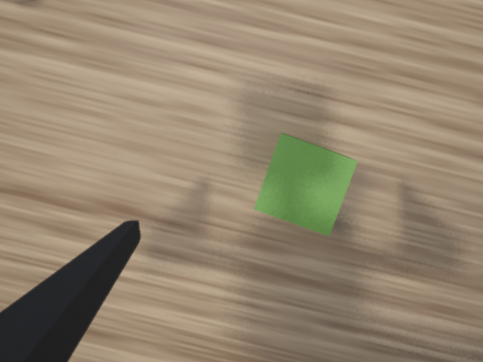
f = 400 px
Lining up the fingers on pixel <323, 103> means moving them 10 mm to the right and 9 mm up.
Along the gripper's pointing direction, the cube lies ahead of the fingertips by 74 mm.
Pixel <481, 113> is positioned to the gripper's right.
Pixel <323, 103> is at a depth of 218 mm.
